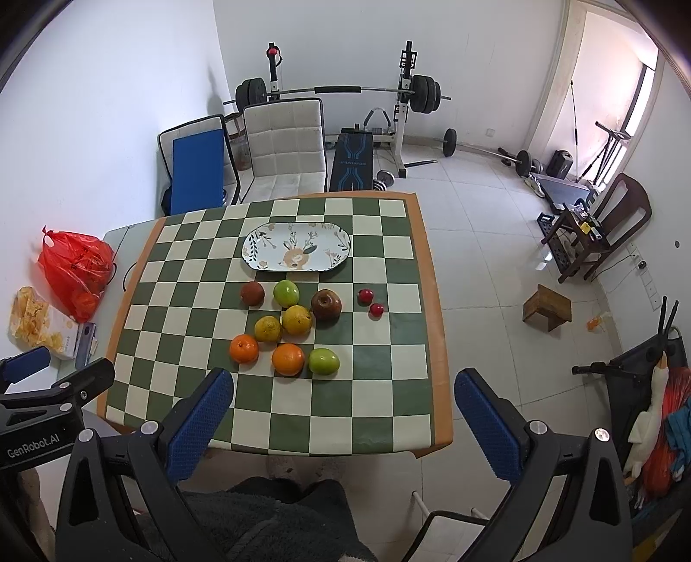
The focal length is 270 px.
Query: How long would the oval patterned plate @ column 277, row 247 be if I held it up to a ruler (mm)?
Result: 290mm.
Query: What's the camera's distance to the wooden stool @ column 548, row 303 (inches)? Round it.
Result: 47in.
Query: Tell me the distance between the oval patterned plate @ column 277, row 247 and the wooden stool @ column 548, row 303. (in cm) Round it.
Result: 145cm.
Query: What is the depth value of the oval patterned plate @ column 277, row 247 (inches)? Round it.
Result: 27in.
